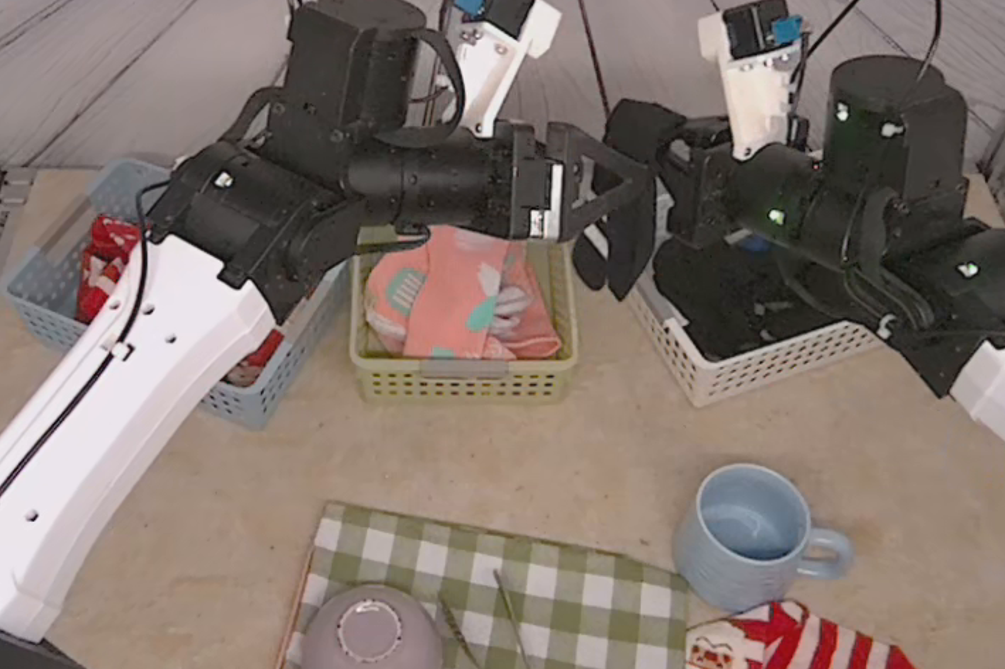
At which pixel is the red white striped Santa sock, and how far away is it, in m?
(804, 654), 0.869 m
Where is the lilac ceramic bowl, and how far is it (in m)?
(373, 652), 0.810 m
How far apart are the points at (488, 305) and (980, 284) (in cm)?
52.5
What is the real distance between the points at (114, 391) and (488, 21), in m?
0.287
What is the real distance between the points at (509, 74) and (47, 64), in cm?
72.5
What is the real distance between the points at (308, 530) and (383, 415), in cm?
13.8
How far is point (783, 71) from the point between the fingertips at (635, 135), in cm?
13.2
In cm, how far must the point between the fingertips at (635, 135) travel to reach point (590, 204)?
15.3
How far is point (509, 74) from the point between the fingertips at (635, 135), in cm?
16.9
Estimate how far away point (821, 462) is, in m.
0.994
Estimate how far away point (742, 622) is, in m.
0.872
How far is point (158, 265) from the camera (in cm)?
49.5
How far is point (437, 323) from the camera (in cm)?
102.8
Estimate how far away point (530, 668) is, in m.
0.862
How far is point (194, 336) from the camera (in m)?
0.479
